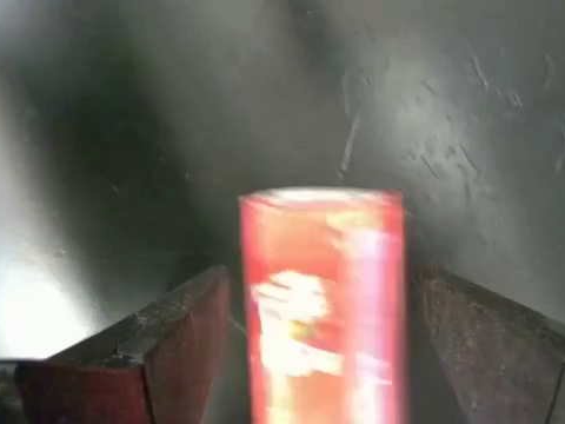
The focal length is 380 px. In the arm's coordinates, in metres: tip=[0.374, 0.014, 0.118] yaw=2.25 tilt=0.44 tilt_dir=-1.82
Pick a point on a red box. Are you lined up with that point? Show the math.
Red box: pixel (321, 304)
Where the gripper would land: (326, 282)
Error right in the picture ≈ 0.000 m
Error up in the picture ≈ -0.005 m
Picture right, in the arm's axes = (cos(yaw), sin(yaw)) = (cos(2.25), sin(2.25)) = (-0.628, 0.778)
Picture up, in the arm's axes = (-sin(yaw), cos(yaw)) = (-0.778, -0.628)
Move = error right * picture right + error up * picture up = 0.000 * (-0.628, 0.778) + (-0.005) * (-0.778, -0.628) = (0.004, 0.003) m
Goal = tip + move = (0.374, 0.014) + (0.004, 0.003) = (0.378, 0.017) m
Length of the move = sqrt(0.004^2 + 0.003^2) = 0.005 m
Lined up (within 0.02 m)? 0.005 < 0.02, so yes
